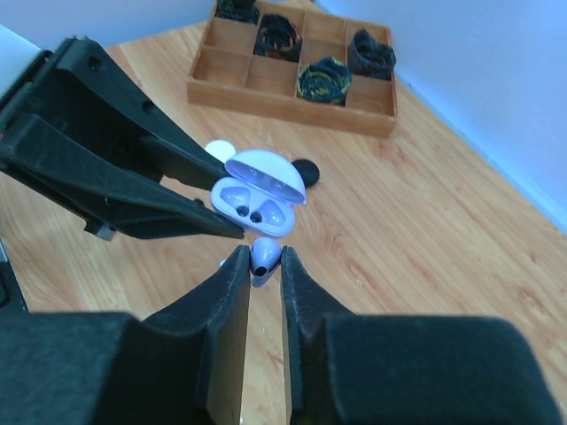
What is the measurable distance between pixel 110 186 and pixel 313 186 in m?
0.38

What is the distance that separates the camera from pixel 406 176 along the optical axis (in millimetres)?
566

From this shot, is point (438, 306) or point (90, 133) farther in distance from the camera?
point (438, 306)

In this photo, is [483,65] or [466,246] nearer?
[466,246]

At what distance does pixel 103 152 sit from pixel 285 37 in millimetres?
501

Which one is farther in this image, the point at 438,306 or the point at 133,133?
the point at 438,306

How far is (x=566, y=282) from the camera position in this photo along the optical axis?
512 millimetres

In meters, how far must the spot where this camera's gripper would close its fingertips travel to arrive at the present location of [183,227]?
0.09

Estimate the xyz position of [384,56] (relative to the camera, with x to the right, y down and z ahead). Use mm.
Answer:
(187, -276, 614)

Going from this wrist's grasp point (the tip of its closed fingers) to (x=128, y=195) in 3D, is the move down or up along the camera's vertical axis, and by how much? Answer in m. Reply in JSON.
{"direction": "up", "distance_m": 0.027}

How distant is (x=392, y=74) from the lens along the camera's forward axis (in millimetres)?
607

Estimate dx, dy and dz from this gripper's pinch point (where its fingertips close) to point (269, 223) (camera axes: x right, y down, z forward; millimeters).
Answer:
(0, -12, 43)

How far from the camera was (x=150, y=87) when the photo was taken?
0.58 m

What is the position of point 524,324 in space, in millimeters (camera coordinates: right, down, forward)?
(333, 157, 467)

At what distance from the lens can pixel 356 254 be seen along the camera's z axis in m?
0.48

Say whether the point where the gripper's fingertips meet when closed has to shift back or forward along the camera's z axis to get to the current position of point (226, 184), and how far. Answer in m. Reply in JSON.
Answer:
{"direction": "forward", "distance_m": 0.039}

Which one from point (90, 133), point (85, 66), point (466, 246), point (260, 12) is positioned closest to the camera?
point (85, 66)

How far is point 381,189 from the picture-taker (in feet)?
1.79

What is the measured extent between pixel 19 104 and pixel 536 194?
715mm

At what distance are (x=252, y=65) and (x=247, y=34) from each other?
0.269 ft

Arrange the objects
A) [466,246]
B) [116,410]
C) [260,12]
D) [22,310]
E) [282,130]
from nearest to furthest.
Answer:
1. [116,410]
2. [22,310]
3. [466,246]
4. [282,130]
5. [260,12]

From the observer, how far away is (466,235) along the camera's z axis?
0.53 metres

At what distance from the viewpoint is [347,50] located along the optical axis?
0.62 m

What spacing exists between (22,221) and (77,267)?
0.10m

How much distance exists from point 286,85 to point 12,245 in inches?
18.58

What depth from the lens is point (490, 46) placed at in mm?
558

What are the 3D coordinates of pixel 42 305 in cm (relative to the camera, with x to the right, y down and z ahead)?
(-27.1, 10.8, 38.8)
